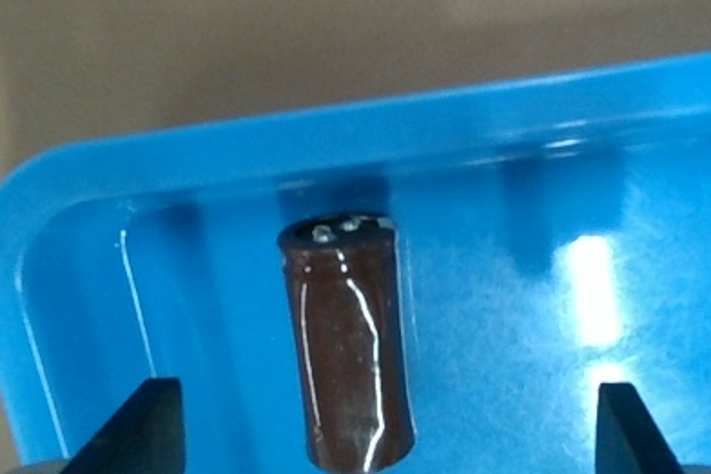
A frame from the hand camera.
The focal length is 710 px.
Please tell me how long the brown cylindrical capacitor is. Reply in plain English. around 65 millimeters
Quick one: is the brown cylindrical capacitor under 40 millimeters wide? Yep.
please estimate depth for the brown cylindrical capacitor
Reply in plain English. About 168 millimeters.
